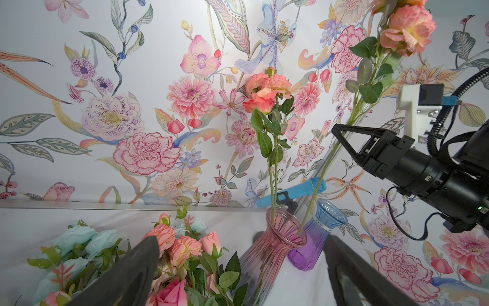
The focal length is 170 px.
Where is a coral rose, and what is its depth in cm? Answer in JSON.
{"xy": [406, 36], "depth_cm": 25.4}
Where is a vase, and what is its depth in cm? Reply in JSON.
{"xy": [330, 217], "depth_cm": 52.1}
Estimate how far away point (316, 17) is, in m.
0.502
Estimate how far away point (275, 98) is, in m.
0.407
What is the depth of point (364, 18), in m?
0.575
